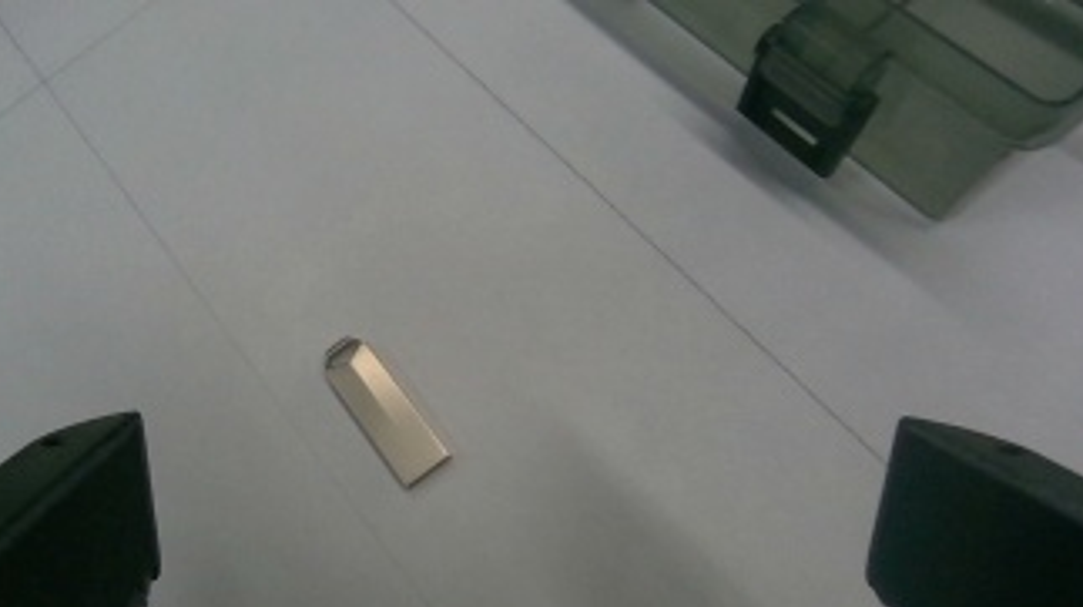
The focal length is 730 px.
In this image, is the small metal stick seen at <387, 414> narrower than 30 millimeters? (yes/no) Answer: Yes
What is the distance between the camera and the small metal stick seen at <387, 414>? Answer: About 17.0 centimeters from the camera.
